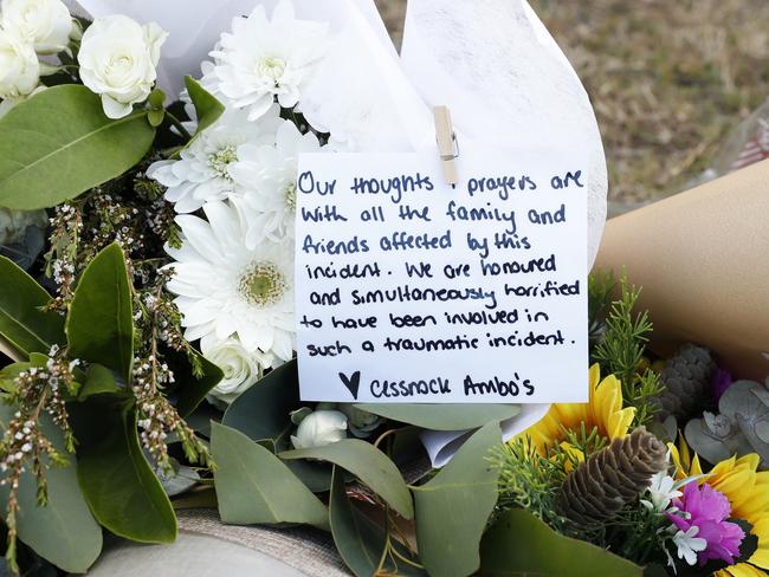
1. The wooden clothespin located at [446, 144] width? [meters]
I'd put it at 0.008 meters.
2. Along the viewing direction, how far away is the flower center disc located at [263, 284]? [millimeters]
579 millimeters.
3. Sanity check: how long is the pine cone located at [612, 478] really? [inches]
Looks like 1.8 inches.
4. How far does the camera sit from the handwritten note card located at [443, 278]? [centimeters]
Maybe 56.1 centimeters.
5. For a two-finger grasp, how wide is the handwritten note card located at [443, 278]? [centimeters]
I'd say 12.3 centimeters.
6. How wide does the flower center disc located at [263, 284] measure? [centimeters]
2.0 centimeters wide.
